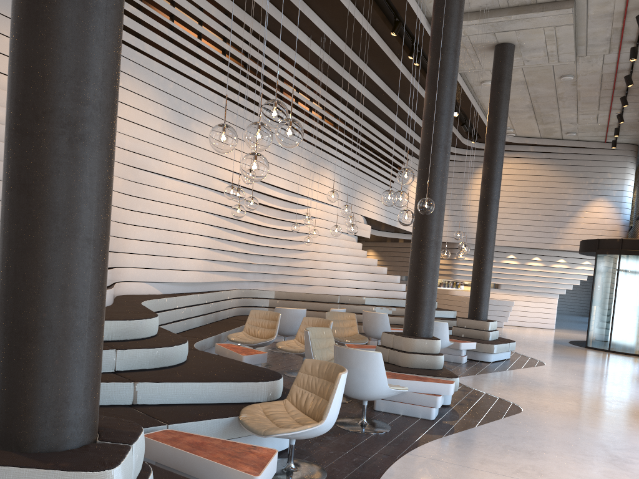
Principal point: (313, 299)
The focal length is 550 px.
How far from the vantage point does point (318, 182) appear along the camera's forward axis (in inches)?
455

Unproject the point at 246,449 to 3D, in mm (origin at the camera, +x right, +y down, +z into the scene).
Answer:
(-387, 873, 3180)

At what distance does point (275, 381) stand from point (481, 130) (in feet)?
47.1

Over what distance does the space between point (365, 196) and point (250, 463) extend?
11709 millimetres

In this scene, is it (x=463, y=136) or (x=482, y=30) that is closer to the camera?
(x=482, y=30)

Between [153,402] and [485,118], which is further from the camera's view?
[485,118]

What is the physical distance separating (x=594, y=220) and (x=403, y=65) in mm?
9383

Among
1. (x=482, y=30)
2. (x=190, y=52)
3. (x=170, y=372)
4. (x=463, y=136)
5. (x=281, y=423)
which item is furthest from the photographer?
(x=463, y=136)

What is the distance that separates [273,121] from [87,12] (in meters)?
1.44

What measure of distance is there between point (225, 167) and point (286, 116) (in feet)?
18.3

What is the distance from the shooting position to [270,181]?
32.3 feet

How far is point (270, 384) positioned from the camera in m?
4.26

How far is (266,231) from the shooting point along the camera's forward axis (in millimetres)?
10640

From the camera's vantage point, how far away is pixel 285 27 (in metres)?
9.20

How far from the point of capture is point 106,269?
211cm

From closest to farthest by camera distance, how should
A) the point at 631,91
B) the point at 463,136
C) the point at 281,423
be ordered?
the point at 281,423 < the point at 631,91 < the point at 463,136

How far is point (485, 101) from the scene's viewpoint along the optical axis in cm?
1431

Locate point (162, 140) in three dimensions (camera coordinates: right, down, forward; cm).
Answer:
(-200, -211, 731)

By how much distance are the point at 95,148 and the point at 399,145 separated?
1494cm

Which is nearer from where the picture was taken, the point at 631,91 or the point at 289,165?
the point at 289,165

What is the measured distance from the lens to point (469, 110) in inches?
574

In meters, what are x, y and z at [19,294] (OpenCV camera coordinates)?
(-1.02, -0.01, 1.91)

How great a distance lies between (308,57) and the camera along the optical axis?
10.4 meters
